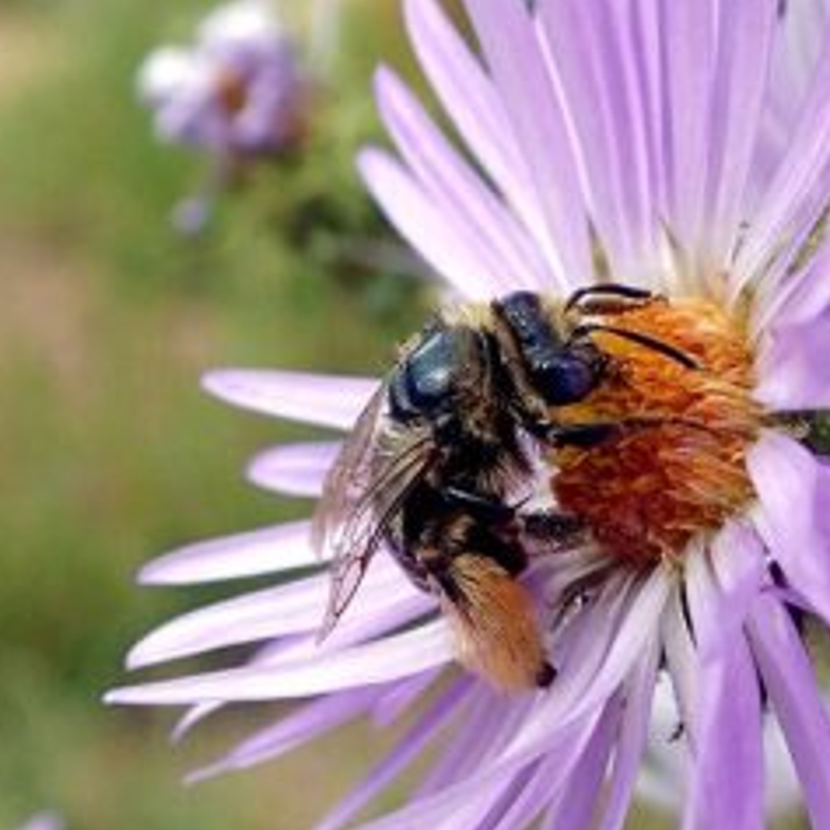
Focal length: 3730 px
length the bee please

15 mm.

